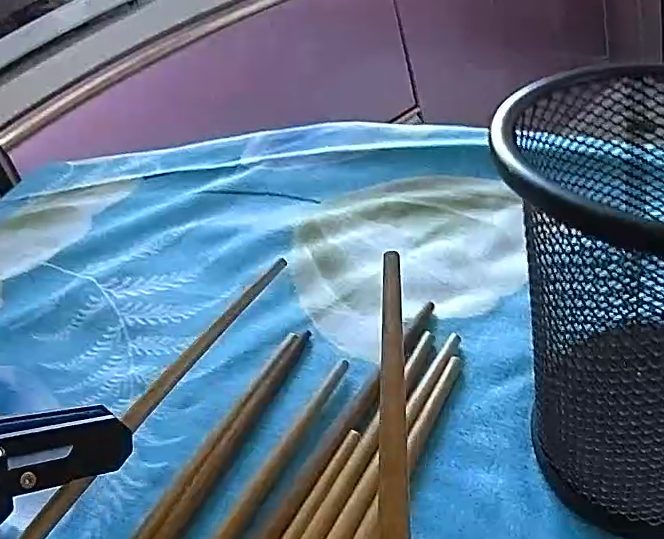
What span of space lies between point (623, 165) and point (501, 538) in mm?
107

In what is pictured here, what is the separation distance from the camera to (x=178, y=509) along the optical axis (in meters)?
0.18

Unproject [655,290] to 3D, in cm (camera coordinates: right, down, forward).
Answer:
(5.6, 0.1, 9.7)

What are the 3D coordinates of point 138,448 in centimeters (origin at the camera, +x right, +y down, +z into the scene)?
(-7.5, 6.5, 21.9)

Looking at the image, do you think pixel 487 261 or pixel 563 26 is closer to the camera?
pixel 487 261

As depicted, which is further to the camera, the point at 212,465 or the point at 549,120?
the point at 212,465

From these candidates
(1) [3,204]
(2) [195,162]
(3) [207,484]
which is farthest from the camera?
(1) [3,204]

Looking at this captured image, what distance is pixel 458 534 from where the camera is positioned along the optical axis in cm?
15.5

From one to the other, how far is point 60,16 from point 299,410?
870 millimetres

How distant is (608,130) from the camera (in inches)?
5.85

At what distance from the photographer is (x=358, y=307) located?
0.25 meters

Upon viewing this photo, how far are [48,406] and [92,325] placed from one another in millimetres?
53

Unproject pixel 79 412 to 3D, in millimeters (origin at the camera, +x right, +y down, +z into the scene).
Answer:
(-83, 43, 186)

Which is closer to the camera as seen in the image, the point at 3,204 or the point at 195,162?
the point at 195,162

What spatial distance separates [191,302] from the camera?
0.28 m

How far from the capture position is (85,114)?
0.72 meters

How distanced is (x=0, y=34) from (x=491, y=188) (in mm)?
826

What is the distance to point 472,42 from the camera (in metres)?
1.30

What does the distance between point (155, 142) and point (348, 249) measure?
23.79 inches

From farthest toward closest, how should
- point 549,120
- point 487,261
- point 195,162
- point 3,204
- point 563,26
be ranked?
point 563,26
point 3,204
point 195,162
point 487,261
point 549,120

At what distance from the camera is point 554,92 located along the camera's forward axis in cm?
14.3

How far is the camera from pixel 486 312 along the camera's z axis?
0.23m

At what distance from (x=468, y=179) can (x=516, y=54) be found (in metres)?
1.32
